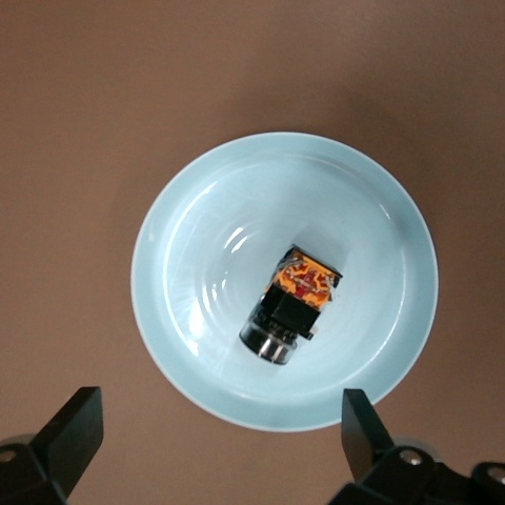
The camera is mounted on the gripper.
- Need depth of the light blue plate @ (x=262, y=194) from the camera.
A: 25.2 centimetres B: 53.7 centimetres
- A
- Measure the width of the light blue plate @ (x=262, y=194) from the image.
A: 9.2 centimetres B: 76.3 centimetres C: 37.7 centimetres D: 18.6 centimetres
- D
